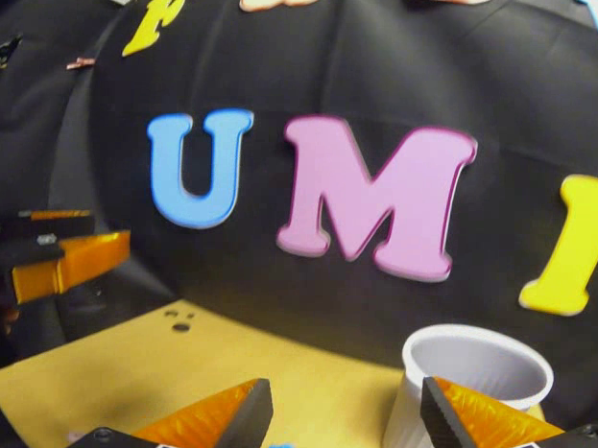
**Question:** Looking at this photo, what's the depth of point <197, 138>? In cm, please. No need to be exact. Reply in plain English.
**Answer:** It's about 69 cm away.

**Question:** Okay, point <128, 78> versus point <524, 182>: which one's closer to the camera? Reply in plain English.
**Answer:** It looks like point <524, 182> is nearer.

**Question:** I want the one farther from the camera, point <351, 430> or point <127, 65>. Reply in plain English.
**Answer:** Point <127, 65> is more distant.

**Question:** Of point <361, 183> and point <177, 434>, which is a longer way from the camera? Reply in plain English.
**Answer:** It's point <361, 183>.

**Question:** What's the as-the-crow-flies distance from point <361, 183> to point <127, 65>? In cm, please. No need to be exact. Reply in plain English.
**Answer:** Estimated: 81 cm.

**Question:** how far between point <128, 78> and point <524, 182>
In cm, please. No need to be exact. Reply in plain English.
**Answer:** Looks like 103 cm.

